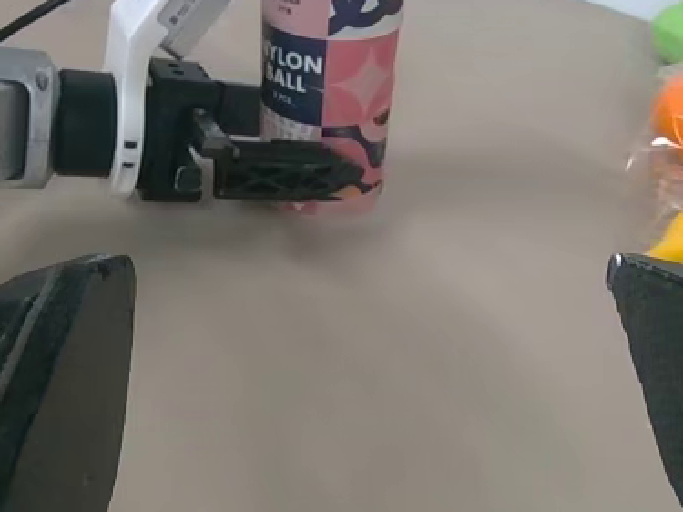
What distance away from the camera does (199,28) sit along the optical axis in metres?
0.293

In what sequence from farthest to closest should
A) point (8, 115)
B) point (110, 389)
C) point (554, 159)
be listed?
1. point (554, 159)
2. point (8, 115)
3. point (110, 389)

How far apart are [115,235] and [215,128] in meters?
0.080

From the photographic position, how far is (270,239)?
35.1 cm

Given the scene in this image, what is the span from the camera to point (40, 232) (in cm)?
34.5

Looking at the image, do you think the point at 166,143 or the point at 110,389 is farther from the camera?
the point at 166,143

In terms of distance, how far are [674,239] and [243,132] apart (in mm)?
213

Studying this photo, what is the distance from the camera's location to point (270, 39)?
0.311 metres

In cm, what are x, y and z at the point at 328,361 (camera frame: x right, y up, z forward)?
(-0.6, -4.2, 29.1)

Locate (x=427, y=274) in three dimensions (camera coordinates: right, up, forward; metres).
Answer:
(0.040, -0.008, 0.341)

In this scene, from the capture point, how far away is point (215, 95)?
31.7 cm

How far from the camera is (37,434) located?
0.205 feet

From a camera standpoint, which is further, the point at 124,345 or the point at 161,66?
the point at 161,66

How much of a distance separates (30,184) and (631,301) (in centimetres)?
27.1

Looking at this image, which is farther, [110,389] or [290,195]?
[290,195]

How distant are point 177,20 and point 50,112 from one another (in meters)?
0.065

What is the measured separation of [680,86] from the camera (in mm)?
409

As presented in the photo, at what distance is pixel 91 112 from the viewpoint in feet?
0.965

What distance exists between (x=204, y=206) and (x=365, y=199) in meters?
0.083

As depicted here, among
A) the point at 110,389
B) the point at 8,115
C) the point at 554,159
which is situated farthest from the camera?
the point at 554,159

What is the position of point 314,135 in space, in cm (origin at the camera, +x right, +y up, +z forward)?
(-1.3, 5.6, 32.8)

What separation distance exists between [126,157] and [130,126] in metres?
0.014

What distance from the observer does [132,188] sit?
314 mm
